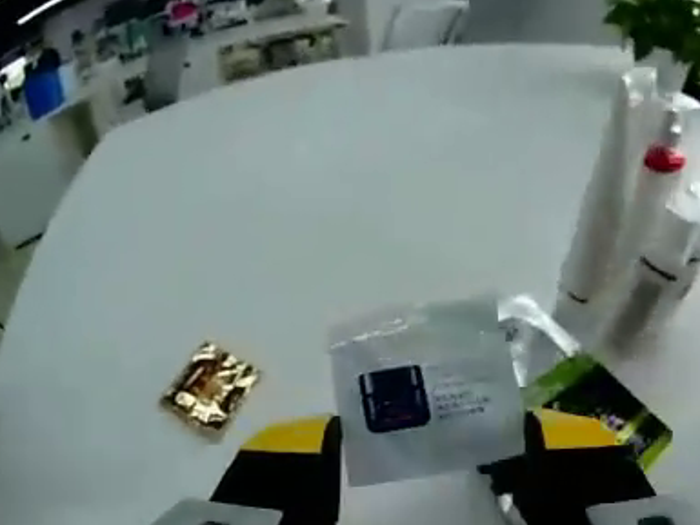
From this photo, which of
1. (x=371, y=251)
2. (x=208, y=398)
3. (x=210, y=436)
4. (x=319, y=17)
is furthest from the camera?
(x=319, y=17)

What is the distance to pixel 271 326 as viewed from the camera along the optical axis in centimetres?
29.5

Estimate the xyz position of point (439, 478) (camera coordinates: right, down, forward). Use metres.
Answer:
(0.045, 0.123, 0.189)

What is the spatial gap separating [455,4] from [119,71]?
7.520ft

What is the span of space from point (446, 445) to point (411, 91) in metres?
0.70

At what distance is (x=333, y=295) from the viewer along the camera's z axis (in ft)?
1.02

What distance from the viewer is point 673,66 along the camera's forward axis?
561 mm

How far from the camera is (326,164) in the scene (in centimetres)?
48.3

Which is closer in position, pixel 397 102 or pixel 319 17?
pixel 397 102

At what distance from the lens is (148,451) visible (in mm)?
222

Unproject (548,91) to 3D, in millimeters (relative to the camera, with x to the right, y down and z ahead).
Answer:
(389, -351, 651)

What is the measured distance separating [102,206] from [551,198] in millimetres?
626

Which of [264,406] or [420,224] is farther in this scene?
[420,224]

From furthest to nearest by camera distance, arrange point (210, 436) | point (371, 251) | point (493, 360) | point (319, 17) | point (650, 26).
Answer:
1. point (319, 17)
2. point (650, 26)
3. point (371, 251)
4. point (210, 436)
5. point (493, 360)

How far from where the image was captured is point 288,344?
280 mm

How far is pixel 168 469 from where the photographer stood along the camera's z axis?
212mm

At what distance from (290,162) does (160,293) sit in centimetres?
24.9

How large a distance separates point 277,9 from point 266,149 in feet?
12.90

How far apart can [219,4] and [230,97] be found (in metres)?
4.27

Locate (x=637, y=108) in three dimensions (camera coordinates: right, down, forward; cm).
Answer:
(14.0, -7.9, 14.2)

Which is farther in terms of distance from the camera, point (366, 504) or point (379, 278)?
point (379, 278)

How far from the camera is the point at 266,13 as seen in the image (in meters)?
3.48

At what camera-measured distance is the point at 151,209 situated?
1.541 feet
